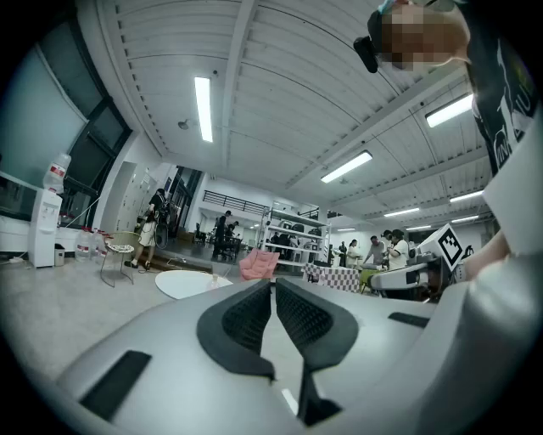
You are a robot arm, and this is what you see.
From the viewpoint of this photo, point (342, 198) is 4114 mm away.
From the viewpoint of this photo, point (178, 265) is 2361 mm away.
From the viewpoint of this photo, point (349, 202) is 3903 mm away.
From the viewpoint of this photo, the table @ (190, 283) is 708 mm away.
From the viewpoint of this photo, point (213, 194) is 5235 mm away.
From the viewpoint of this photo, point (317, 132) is 1891 mm away.
